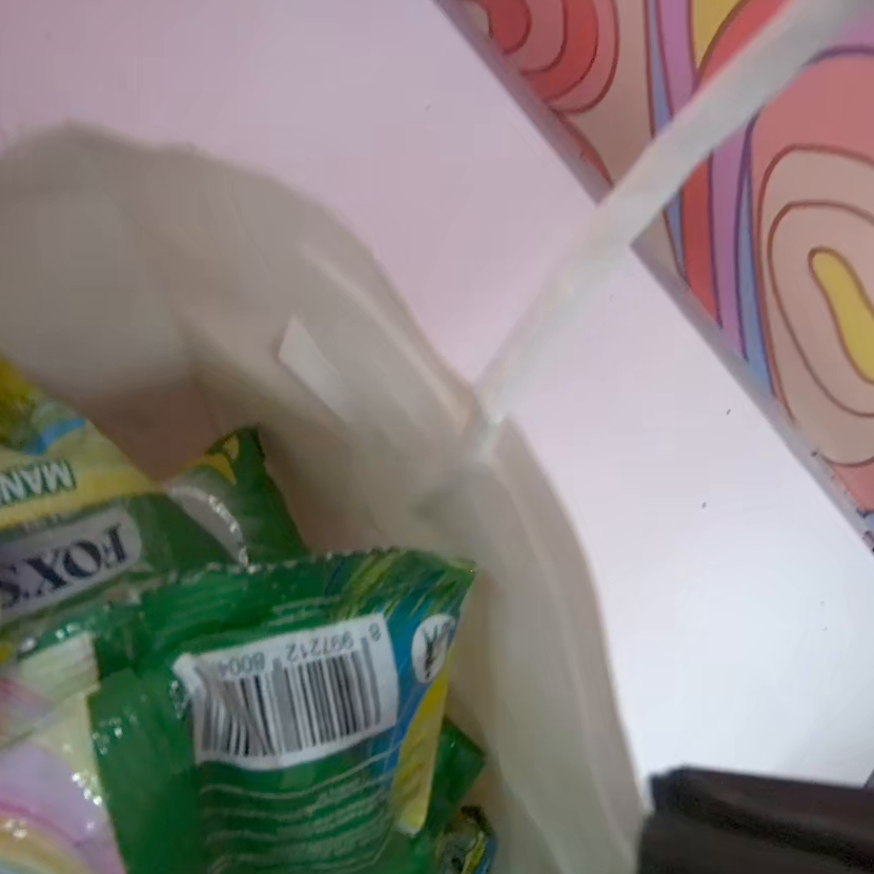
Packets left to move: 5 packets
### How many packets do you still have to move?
I still have 5 packets to move.

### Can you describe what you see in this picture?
I see shiny, mostly green packets inside a pale bag on a white surface, with a colourful swirly pattern in the upper right corner and a dark object at the lower right edge.

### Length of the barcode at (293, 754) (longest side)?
3.3 cm

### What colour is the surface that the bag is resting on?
White, with a pinkish tint

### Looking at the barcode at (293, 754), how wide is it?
2.0 cm

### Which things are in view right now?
A pale bag with a handle, green packets, a colourful patterned item, a dark object

